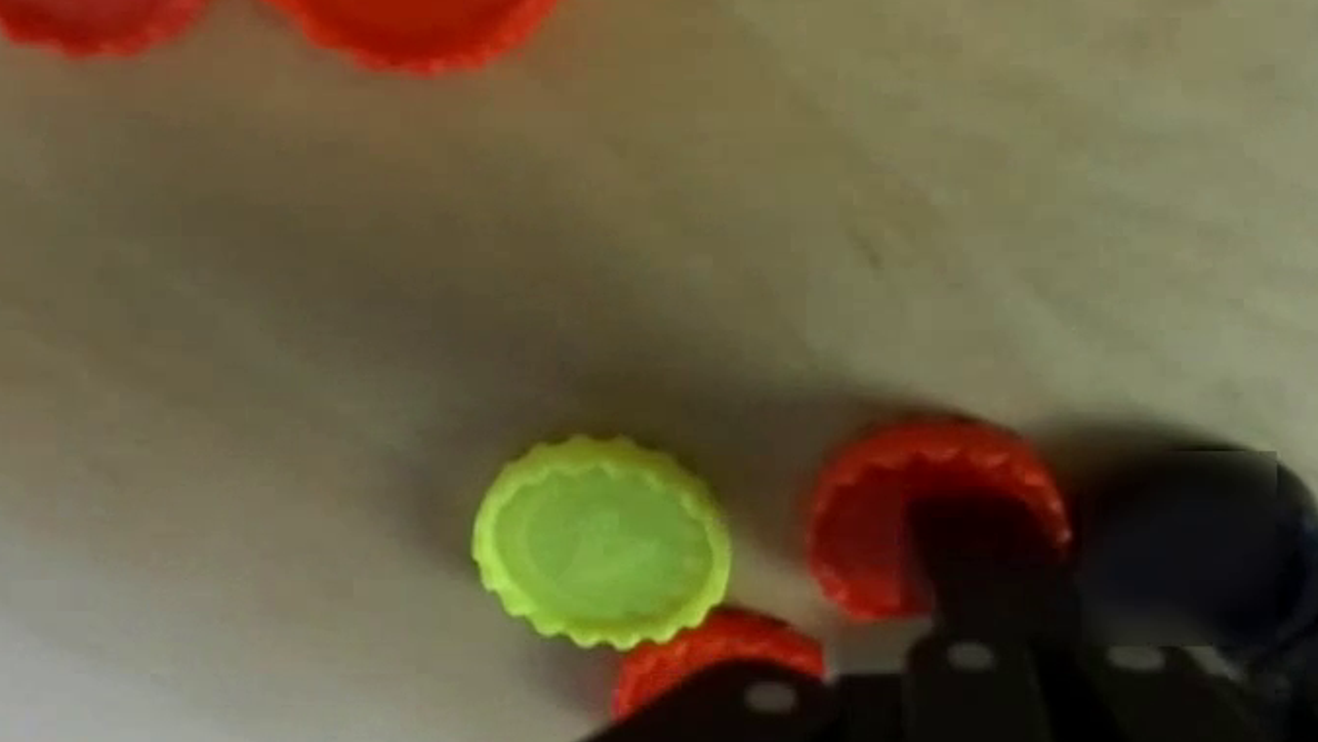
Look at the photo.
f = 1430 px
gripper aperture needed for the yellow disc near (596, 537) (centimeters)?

3.2 cm.

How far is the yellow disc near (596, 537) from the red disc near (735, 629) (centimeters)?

2.4 cm.

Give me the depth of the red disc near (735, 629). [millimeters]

186 mm.

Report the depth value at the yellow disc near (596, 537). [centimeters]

17.6 cm.

